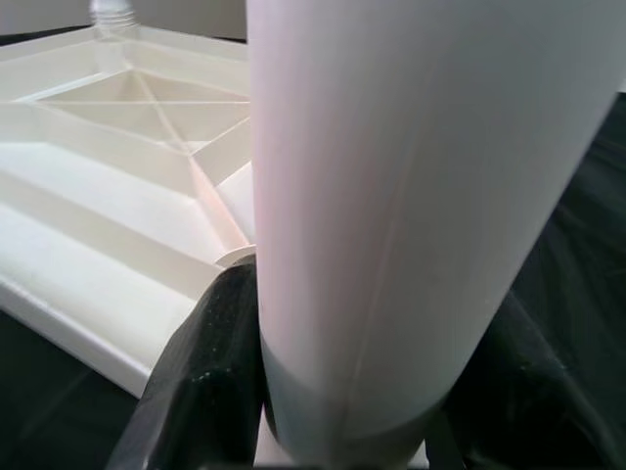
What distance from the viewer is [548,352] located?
0.186 ft

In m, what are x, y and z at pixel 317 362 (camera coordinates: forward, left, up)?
(0.055, -0.001, -0.019)

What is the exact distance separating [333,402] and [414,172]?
0.117 ft

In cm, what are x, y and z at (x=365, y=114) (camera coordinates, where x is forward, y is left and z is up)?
(4.4, -0.6, 1.3)

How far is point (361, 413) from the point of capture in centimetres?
5.9

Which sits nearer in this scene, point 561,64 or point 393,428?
point 561,64

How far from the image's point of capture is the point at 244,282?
2.73 inches

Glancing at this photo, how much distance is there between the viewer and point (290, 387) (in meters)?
0.06

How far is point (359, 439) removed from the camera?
0.06 m

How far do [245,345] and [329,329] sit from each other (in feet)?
0.05

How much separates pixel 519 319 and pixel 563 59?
0.124 ft

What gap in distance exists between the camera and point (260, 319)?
0.06 meters

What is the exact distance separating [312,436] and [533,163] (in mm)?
52

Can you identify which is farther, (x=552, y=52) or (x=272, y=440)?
(x=272, y=440)

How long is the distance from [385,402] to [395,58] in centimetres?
4.6

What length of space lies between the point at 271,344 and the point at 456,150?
0.04 m

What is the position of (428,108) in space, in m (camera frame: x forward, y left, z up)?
(0.042, -0.012, 0.013)

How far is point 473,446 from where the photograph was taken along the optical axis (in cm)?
6.1

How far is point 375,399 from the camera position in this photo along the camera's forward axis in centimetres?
5.7

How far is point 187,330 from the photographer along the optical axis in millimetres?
62
